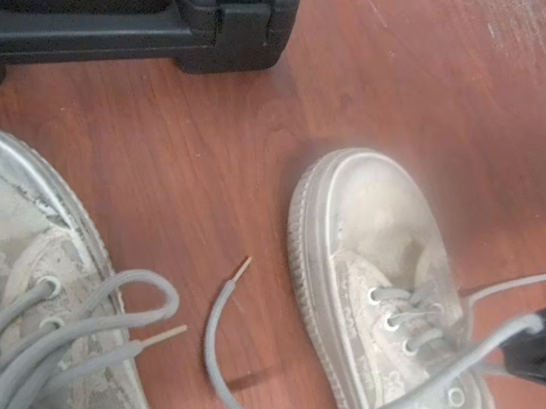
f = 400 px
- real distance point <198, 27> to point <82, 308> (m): 0.153
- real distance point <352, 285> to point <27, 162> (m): 0.156
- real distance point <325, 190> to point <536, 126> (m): 0.280
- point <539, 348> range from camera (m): 0.130
